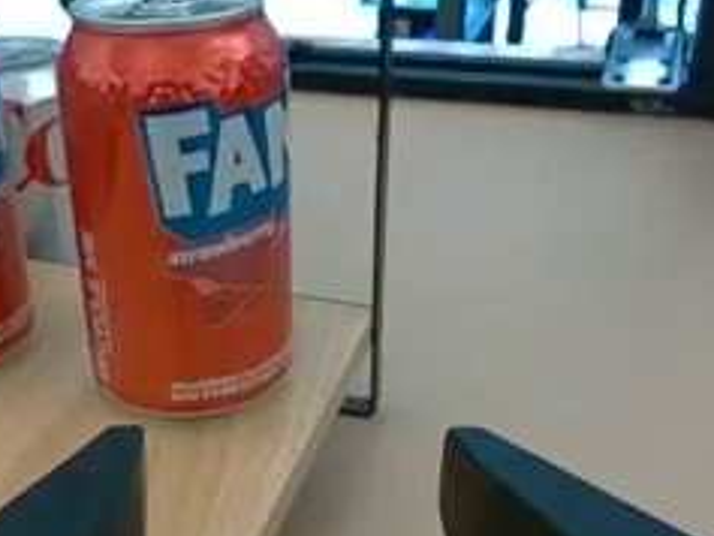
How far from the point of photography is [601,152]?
2.254ft

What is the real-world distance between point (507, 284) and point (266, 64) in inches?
10.49

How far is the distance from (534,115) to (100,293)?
1.723 feet

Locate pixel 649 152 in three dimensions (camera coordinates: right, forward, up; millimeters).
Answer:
(189, 686, 76)

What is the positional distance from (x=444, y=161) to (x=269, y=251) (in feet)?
1.277

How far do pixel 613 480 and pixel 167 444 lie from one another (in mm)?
170

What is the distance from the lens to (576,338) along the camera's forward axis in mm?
464

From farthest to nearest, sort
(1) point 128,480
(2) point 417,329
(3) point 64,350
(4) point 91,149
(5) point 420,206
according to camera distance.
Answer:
(5) point 420,206
(2) point 417,329
(3) point 64,350
(4) point 91,149
(1) point 128,480

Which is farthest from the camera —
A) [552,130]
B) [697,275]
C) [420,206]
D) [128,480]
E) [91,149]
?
[552,130]

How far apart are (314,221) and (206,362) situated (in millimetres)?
291

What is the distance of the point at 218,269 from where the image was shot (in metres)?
0.282

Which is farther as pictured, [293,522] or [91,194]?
[293,522]

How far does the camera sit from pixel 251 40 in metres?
0.267

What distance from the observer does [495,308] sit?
0.487 meters

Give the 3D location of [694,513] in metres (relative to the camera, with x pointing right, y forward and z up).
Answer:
(0.114, 0.354, -0.085)

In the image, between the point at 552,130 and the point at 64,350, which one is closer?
the point at 64,350

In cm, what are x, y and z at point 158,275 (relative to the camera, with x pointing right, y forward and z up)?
(-5.8, 27.7, -0.2)

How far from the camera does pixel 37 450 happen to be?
0.281 meters

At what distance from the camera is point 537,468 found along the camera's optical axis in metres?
0.097

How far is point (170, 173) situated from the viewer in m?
0.263

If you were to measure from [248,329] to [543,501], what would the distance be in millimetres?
218

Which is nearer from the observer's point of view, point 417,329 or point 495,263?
point 417,329

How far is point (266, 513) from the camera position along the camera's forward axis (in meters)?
0.267
